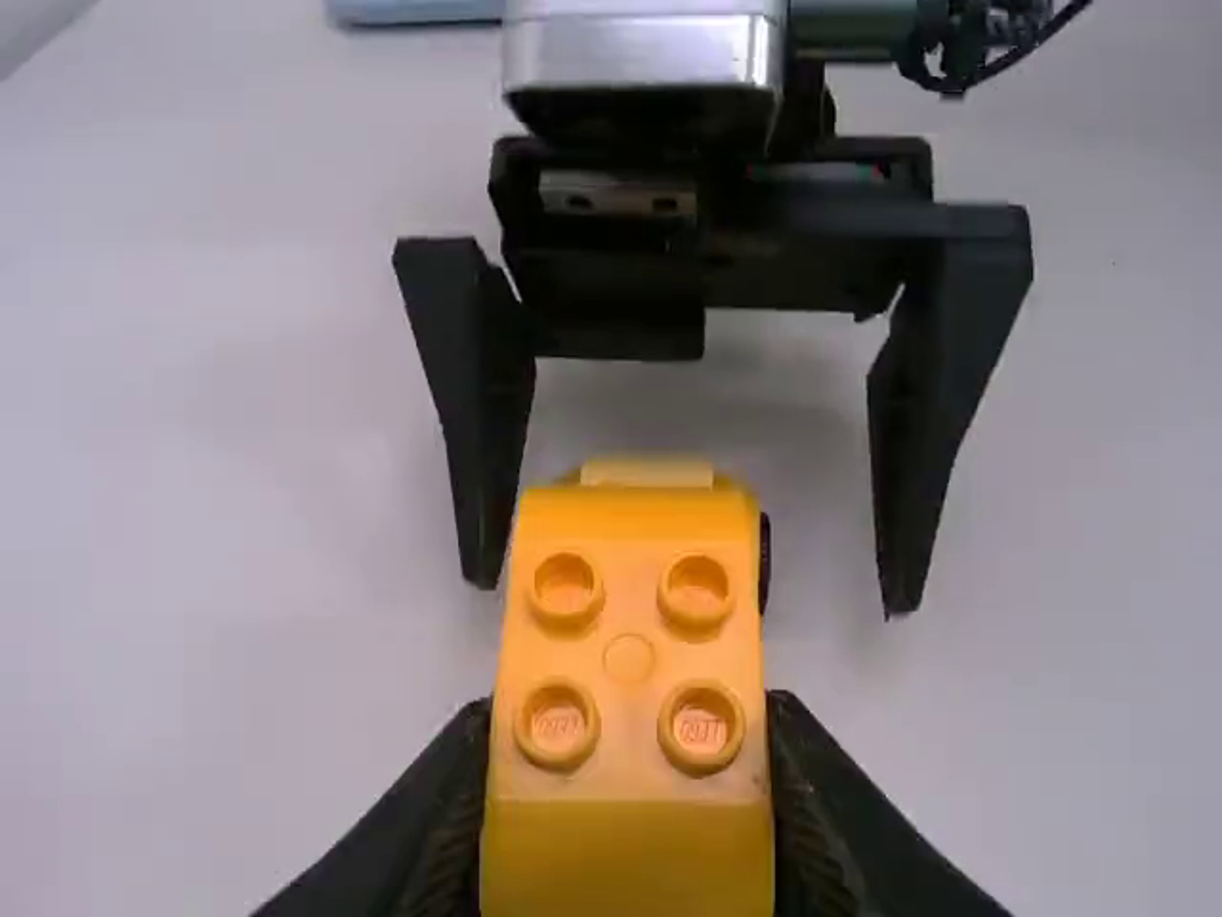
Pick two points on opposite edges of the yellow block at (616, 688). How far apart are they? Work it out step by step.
Actual size ≈ 3.1 cm
Edges: (493, 688), (764, 688)
Size in pixels = 764 - 493 = 271 px
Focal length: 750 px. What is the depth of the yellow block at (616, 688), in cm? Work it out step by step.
Depth = focal length * actual size / size in pixels = 750 * 3.1 / 271 = 8.6 cm
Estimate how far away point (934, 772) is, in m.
0.172
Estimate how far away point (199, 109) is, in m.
0.384
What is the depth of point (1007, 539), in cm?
20.8
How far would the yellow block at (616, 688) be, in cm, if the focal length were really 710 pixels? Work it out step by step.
Depth = focal length * actual size / size in pixels = 710 * 3.1 / 271 = 8.1 cm
